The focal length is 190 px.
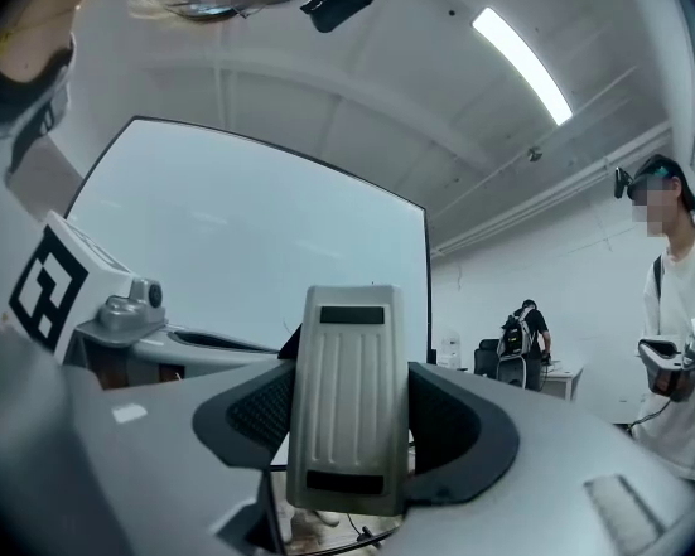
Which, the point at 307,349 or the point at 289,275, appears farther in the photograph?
the point at 289,275

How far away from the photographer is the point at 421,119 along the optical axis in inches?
88.67

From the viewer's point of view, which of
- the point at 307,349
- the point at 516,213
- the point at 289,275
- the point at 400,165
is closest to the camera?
the point at 307,349

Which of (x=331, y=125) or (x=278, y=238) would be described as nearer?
(x=278, y=238)

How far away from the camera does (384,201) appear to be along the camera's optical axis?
794 mm

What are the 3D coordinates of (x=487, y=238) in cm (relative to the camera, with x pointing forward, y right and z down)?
(308.6, 267.8, -72.8)

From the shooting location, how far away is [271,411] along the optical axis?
7.9cm

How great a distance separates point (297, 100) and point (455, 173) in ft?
10.13

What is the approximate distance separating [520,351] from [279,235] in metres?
2.26

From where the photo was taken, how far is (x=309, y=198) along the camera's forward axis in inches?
25.48

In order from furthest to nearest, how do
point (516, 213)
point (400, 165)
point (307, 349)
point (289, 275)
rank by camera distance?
1. point (400, 165)
2. point (516, 213)
3. point (289, 275)
4. point (307, 349)

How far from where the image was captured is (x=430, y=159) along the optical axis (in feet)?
9.48

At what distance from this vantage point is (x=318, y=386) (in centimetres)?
9.3

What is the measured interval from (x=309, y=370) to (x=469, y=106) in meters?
3.59

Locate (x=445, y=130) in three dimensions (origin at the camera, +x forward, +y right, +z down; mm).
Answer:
(2319, 1559, -2337)

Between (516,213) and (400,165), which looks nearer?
(516,213)

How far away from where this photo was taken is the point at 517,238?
250.0 cm

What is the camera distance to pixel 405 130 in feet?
8.20

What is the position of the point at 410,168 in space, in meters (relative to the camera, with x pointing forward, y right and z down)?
(3.179, 1.196, -2.082)

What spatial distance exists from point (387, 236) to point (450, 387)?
727mm

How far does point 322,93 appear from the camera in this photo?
212.8 centimetres

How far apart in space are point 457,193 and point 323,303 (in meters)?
4.44

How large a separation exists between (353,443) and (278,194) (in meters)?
0.68
